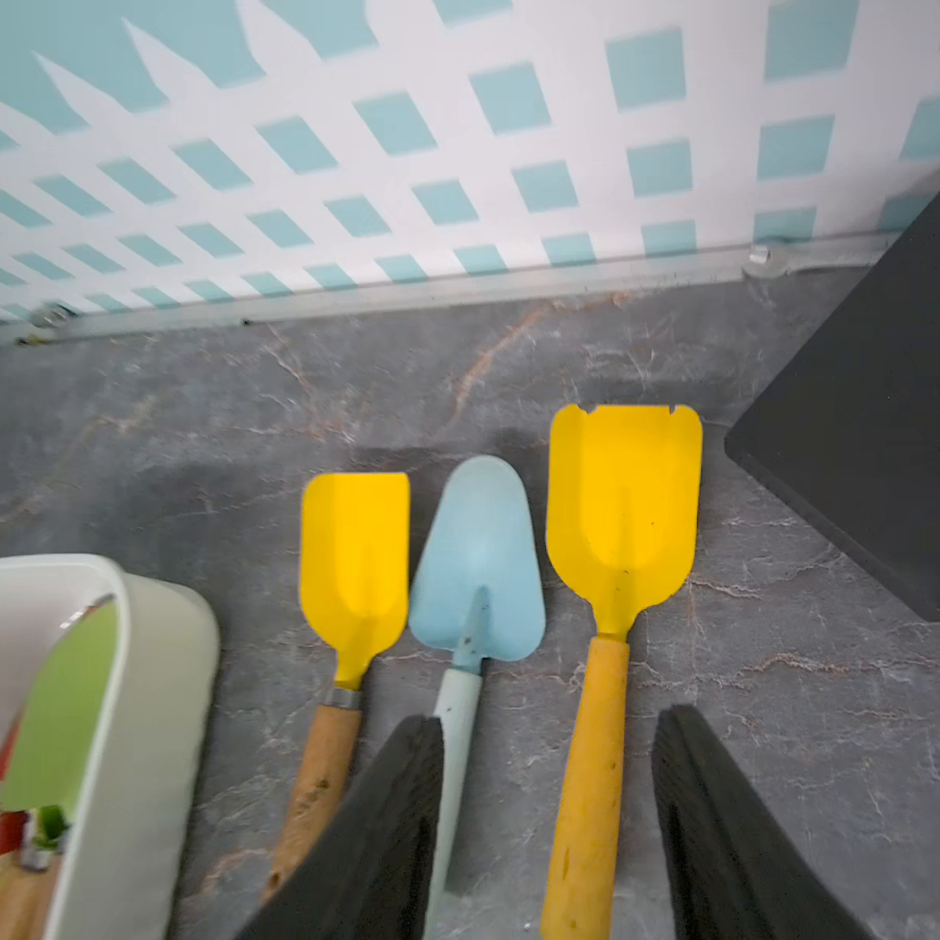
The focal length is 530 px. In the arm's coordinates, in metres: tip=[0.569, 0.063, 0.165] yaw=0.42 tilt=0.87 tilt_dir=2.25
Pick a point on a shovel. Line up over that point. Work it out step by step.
Shovel: pixel (624, 455)
Spot straight below the gripper: (652, 707)
Error right in the image ≈ -0.003 m
Error up in the image ≈ 0.103 m
Image right, in the arm's axes = (cos(yaw), sin(yaw)) = (cos(0.42), sin(0.42)) = (0.913, 0.408)
Image up, in the arm's axes = (-sin(yaw), cos(yaw)) = (-0.408, 0.913)
Move = error right × image right + error up × image up = -0.003 × (0.913, 0.408) + 0.103 × (-0.408, 0.913) = (-0.045, 0.093) m
Goal = tip + move = (0.569, 0.063) + (-0.045, 0.093) = (0.524, 0.156) m
Length of the move = √((-0.045)² + 0.093²) = 0.103 m
Lined up before moving (within 0.02 m)? 0.103 ≥ 0.02, so no
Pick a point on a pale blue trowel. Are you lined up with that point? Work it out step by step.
Pale blue trowel: pixel (478, 595)
Spot straight below the gripper: (652, 707)
Error right in the image ≈ -0.079 m
Error up in the image ≈ 0.045 m
Image right, in the arm's axes = (cos(yaw), sin(yaw)) = (cos(0.42), sin(0.42)) = (0.913, 0.408)
Image up, in the arm's axes = (-sin(yaw), cos(yaw)) = (-0.408, 0.913)
Move = error right × image right + error up × image up = -0.079 × (0.913, 0.408) + 0.045 × (-0.408, 0.913) = (-0.090, 0.009) m
Goal = tip + move = (0.569, 0.063) + (-0.090, 0.009) = (0.479, 0.072) m
Length of the move = √((-0.090)² + 0.009²) = 0.090 m
Lined up (within 0.02 m)? 0.090 ≥ 0.02, so no
